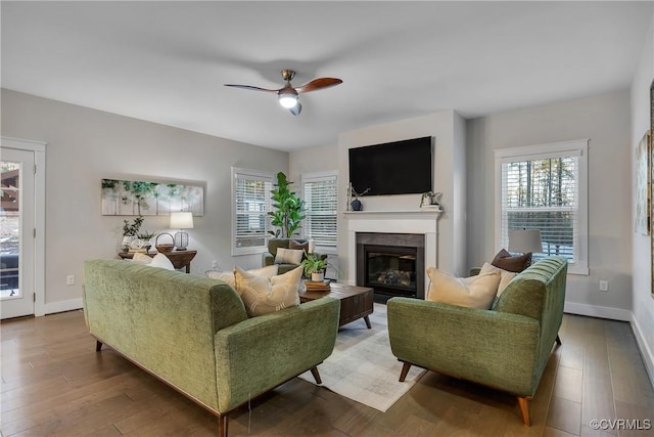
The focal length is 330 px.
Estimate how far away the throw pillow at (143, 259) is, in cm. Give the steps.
Edge pixels: (132, 255), (152, 260)
Physical span ≈ 17.9 cm
Apparent span = √((152 - 132)² + (260 - 255)²) = 21 px
Depth = focal length · physical span / apparent span = 330 · 17.9 / 21 = 281.3 cm
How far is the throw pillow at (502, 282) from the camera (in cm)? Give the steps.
Edge pixels: (482, 265), (507, 286)
Physical span ≈ 23.9 cm
Apparent span = √((507 - 482)² + (286 - 265)²) = 33 px
Depth = focal length · physical span / apparent span = 330 · 23.9 / 33 = 239.0 cm
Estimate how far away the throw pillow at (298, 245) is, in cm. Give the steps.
Edge pixels: (288, 244), (308, 246)
Physical span ≈ 33.5 cm
Apparent span = √((308 - 288)² + (246 - 244)²) = 20 px
Depth = focal length · physical span / apparent span = 330 · 33.5 / 20 = 552.8 cm
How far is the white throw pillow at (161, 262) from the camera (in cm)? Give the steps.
Edge pixels: (147, 263), (175, 269)
Physical span ≈ 23.6 cm
Apparent span = √((175 - 147)² + (269 - 263)²) = 29 px
Depth = focal length · physical span / apparent span = 330 · 23.6 / 29 = 268.6 cm
